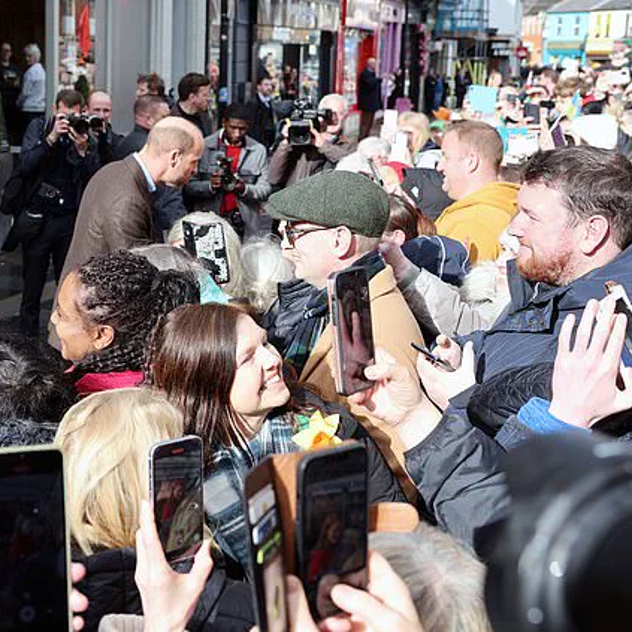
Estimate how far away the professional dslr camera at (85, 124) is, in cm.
734.0
